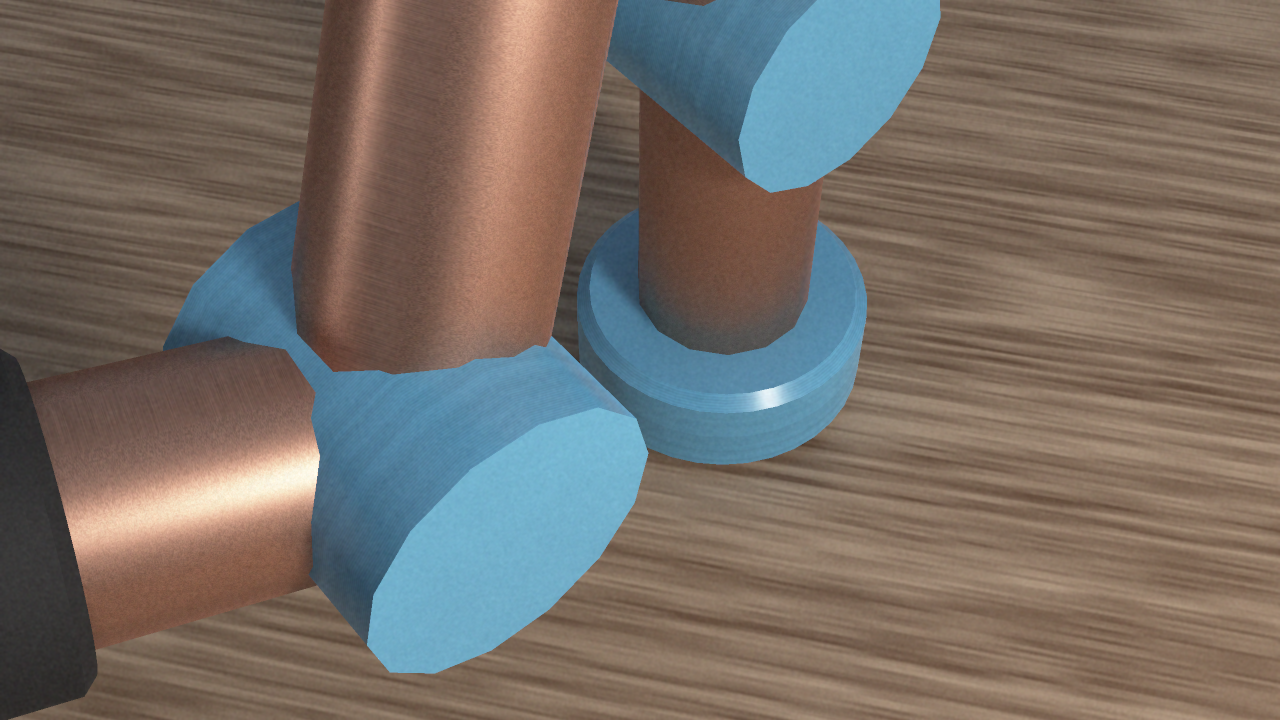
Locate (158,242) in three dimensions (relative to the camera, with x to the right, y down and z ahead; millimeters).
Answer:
(-164, -40, 591)

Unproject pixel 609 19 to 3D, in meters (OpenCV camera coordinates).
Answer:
(-0.005, -0.061, 0.311)

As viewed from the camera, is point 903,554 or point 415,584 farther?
point 903,554

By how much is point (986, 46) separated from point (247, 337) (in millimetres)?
396

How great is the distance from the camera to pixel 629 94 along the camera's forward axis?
2.086ft

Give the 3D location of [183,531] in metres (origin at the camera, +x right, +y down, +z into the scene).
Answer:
(-0.083, 0.031, 0.313)

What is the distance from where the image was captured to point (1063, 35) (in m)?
0.657

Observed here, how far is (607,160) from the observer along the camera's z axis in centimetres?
61.5

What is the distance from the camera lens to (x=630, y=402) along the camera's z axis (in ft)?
1.715

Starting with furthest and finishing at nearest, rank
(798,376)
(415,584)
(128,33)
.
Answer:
(128,33) > (798,376) > (415,584)

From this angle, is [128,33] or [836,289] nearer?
[836,289]

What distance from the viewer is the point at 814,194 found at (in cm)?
48.4

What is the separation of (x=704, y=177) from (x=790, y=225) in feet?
0.114

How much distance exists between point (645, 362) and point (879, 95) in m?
0.116

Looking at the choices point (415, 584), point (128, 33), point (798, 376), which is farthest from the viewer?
point (128, 33)

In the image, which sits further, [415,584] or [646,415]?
[646,415]

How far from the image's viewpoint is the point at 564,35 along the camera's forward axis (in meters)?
0.301

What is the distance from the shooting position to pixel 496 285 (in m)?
0.318

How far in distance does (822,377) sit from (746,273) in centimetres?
4.7

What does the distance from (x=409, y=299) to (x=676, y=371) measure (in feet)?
0.679

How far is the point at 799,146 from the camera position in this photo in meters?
0.434

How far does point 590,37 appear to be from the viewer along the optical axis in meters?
0.308

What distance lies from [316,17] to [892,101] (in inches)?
11.39
